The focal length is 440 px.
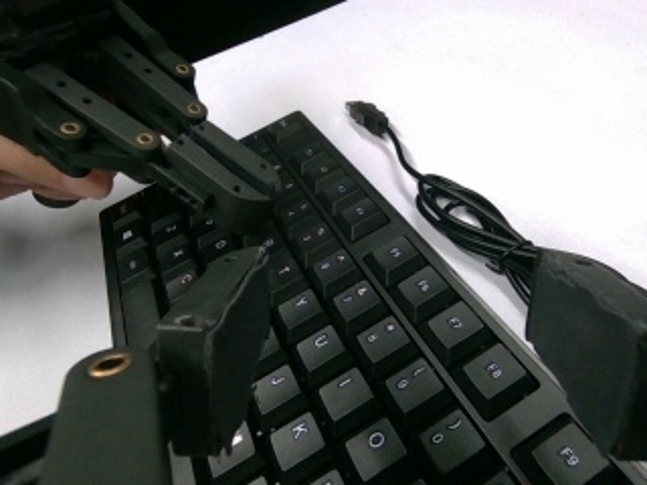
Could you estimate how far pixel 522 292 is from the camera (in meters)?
0.158

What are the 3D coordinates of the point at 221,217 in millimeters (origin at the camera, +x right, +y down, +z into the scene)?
(-40, -10, 177)

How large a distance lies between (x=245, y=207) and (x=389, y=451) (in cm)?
9.8

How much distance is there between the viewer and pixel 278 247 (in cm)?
18.8

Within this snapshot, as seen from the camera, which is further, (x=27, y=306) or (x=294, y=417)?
(x=27, y=306)

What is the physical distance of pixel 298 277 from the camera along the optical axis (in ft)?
0.568

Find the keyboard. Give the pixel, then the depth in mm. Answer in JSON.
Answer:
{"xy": [332, 304], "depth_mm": 160}

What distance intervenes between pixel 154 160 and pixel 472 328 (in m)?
0.128

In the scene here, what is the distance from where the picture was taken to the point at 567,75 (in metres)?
0.251

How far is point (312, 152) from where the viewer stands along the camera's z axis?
0.226 meters

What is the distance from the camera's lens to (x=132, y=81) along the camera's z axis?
0.186 metres

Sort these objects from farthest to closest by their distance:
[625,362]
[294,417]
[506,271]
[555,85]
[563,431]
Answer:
[555,85] > [506,271] > [294,417] > [563,431] > [625,362]

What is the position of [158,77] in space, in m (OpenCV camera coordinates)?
(-0.068, -0.068, 0.187)

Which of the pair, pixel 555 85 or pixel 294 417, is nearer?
pixel 294 417

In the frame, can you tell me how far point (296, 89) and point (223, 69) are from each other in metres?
0.094

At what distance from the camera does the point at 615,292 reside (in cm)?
7.2

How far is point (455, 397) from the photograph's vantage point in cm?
12.7

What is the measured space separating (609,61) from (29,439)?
34.4 centimetres
